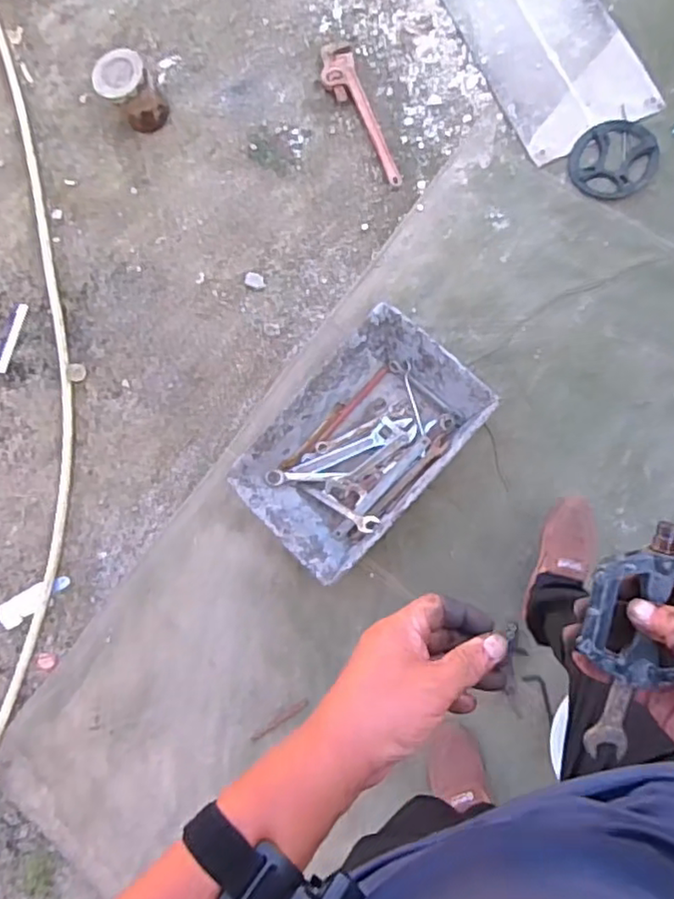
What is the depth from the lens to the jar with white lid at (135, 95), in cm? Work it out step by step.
Edge pixels: (106, 53), (151, 133)
Actual size across the view ≈ 20.7 cm
Size in pixels = sqrt((151 - 106)^2 + (133 - 53)^2) = 92 px
Focal length ≈ 630 px
Depth = focal length * actual size / size in pixels = 630 * 20.7 / 92 = 141.8 cm
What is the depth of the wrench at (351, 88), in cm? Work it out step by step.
Edge pixels: (335, 44), (391, 186)
Actual size across the view ≈ 34.6 cm
Size in pixels = sqrt((391 - 335)^2 + (186 - 44)^2) = 153 px
Depth = focal length * actual size / size in pixels = 630 * 34.6 / 153 = 142.5 cm
